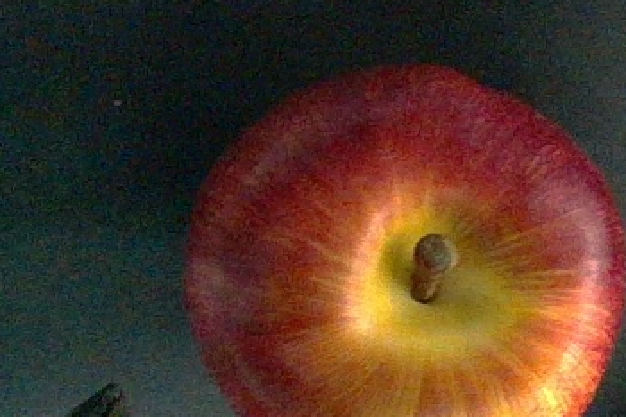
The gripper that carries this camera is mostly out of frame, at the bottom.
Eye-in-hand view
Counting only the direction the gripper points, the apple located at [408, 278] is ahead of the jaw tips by 1.9 centimeters.
